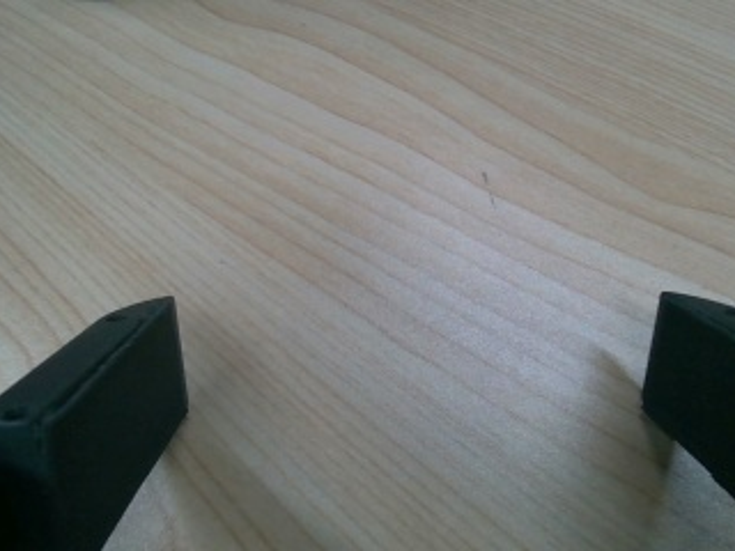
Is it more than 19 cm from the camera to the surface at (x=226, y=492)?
No.
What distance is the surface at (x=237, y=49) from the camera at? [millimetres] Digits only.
146
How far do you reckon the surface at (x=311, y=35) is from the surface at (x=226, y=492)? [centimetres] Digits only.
12.5
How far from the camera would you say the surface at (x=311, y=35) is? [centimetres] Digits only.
14.8
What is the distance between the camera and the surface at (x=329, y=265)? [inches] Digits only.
4.4
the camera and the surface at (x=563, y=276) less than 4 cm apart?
No.
